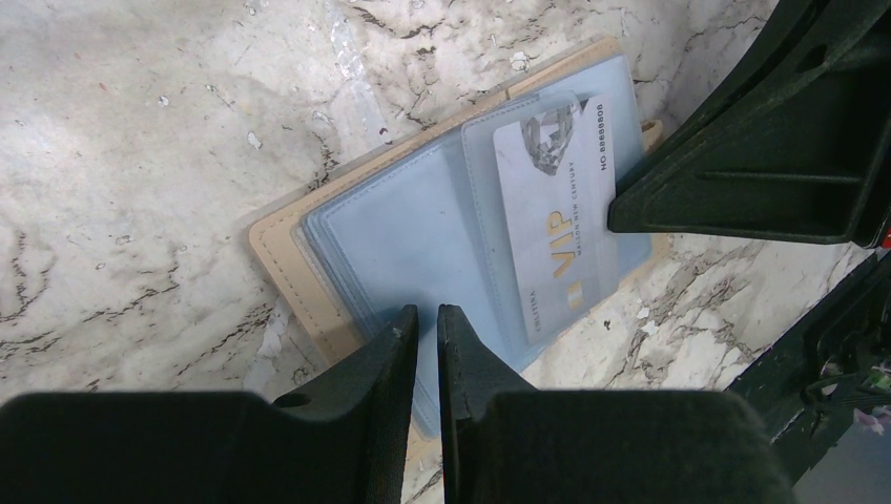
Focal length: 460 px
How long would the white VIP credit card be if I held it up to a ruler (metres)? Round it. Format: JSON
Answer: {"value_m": 0.08}
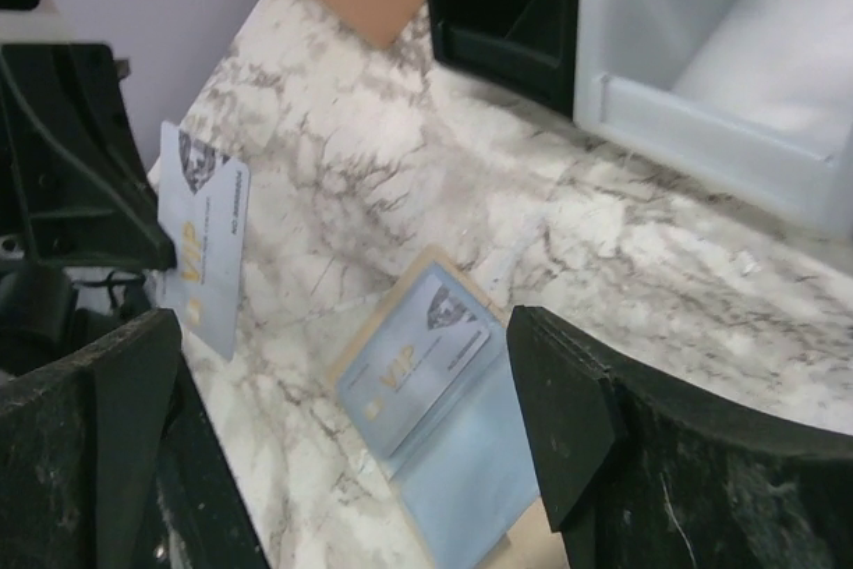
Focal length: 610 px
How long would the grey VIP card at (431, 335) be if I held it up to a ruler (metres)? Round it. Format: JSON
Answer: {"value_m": 0.09}
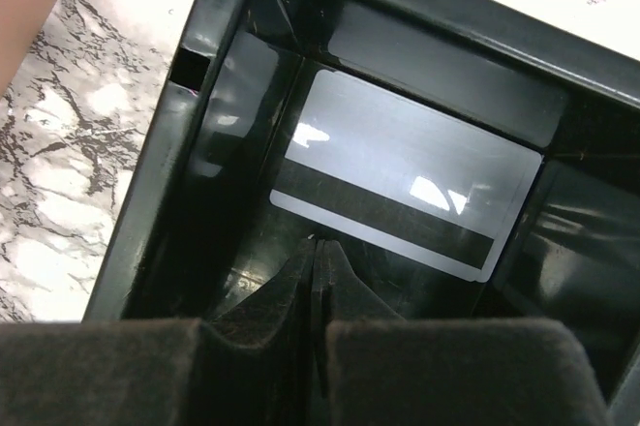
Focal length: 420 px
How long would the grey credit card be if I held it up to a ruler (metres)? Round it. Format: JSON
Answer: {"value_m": 0.09}
